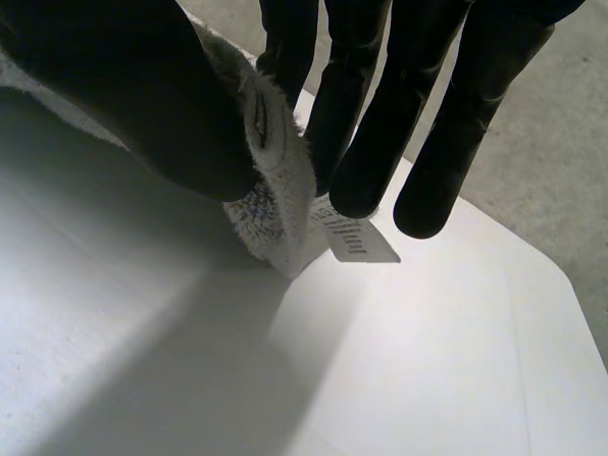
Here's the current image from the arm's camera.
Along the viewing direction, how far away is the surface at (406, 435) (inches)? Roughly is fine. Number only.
9
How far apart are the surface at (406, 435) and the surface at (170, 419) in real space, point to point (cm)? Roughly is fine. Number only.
14
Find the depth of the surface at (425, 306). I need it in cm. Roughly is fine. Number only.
35
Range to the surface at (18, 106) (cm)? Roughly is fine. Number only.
28
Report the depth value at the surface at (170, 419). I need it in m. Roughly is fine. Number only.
0.17
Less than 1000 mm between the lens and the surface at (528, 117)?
Yes
